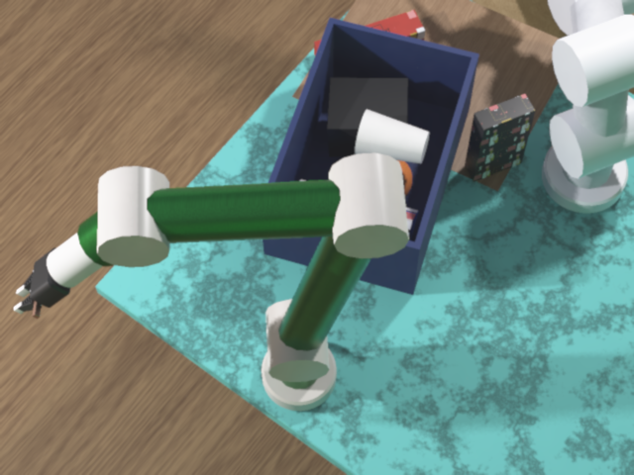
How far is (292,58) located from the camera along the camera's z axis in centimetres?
331.3

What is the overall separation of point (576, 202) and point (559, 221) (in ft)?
0.147

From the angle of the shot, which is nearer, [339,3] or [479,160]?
[479,160]

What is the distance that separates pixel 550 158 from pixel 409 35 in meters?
0.346

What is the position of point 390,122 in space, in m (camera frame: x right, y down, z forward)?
(0.118, -0.185, 2.079)

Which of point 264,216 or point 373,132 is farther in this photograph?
point 373,132

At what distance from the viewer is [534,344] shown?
2101mm

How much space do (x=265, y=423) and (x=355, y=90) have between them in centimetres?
96.4

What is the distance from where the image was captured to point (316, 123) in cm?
228.1

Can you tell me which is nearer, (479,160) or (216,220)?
(216,220)

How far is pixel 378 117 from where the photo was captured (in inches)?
82.00

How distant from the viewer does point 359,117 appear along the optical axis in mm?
2156

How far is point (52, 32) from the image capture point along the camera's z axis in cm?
335.7

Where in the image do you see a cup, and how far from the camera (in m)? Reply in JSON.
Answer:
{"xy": [390, 138], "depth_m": 2.068}

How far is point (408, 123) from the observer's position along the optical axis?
7.514ft

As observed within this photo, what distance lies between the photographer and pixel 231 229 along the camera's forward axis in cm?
158.4

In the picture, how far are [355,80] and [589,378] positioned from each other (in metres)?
0.631

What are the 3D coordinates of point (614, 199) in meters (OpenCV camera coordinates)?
(0.504, -0.065, 2.195)
